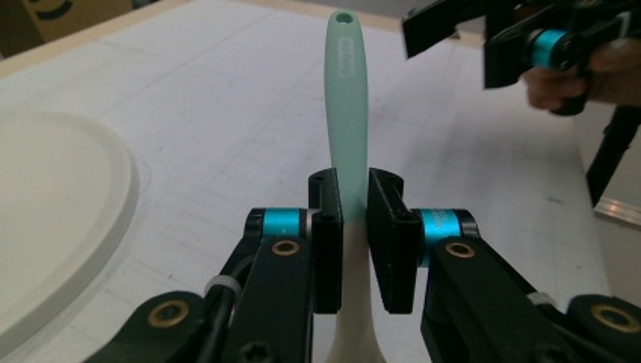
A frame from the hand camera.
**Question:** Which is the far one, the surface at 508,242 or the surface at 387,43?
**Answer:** The surface at 387,43 is farther.

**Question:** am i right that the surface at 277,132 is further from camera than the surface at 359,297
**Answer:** yes

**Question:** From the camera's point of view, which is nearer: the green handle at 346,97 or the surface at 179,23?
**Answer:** I'd say the green handle at 346,97.

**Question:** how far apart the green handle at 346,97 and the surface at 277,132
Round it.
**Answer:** approx 0.16 m

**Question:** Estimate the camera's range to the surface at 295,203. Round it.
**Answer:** Looks like 0.21 m.

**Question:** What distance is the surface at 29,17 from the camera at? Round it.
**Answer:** Depth: 1.20 m.

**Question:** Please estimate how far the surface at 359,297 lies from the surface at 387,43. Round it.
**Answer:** About 0.37 m apart.

